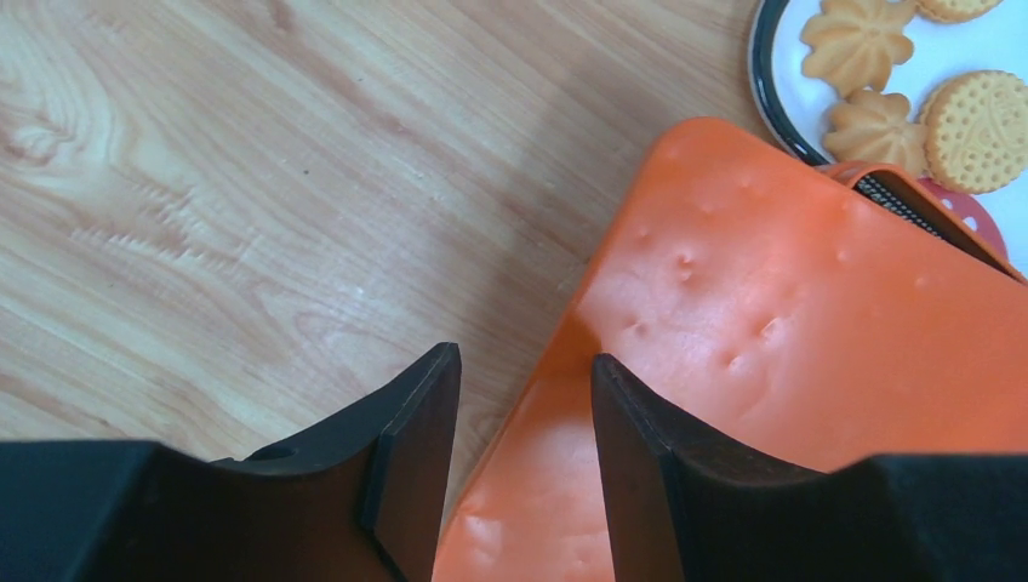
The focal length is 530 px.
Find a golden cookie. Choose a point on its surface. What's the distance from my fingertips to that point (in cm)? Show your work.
Where the fingertips would meet: at (520, 362), depth ≈ 14.9 cm
Golden cookie: at (855, 36), depth ≈ 20.2 cm
Forward = object depth - fingertip depth = 20.2 - 14.9 = 5.3 cm
Right of the fingertips ≈ 13.0 cm
Down from the fingertips ≈ -12.0 cm
Distance = sqrt(forward^2 + right^2 + down^2) = sqrt(5.3^2 + 13.0^2 + (-12.0)^2) = 18.5 cm
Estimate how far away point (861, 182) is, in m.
0.156
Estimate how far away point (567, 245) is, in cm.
21.2
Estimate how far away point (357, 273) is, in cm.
20.6
